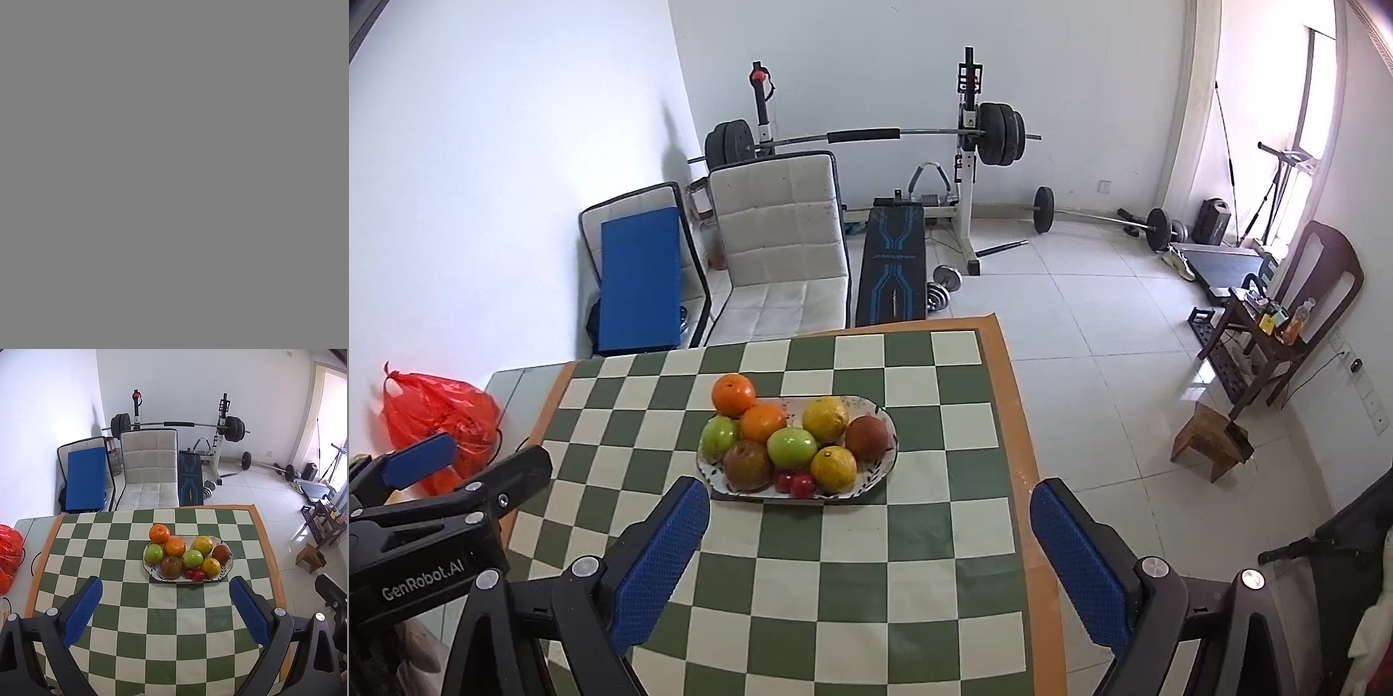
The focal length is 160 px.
Where along the depth axis is the barbell rack at pixel [180, 425], counting from the camera? In cm, please. 157.7 cm
I'm wondering how far the barbell rack at pixel [180, 425] is from the white padded chair at pixel [150, 469]. In cm, please. 84.8 cm
How much farther away does the white padded chair at pixel [150, 469] sit than the oval patterned plate at pixel [226, 567]? In cm, please. 67.7 cm
Which of the spot at pixel [121, 625] or the spot at pixel [256, 423] is the shorter distance from the camera? the spot at pixel [121, 625]
Please report the distance between the lens and the desk at pixel [137, 605]. In cm, please. 39.6 cm
What's the z-distance of the spot at pixel [209, 550] from the camera? In cm, please. 45.9 cm
What distance separates the spot at pixel [273, 448] from the camera? In cm, please. 206.9 cm
Depth estimate for the spot at pixel [223, 405], please. In cm, please. 142.1 cm
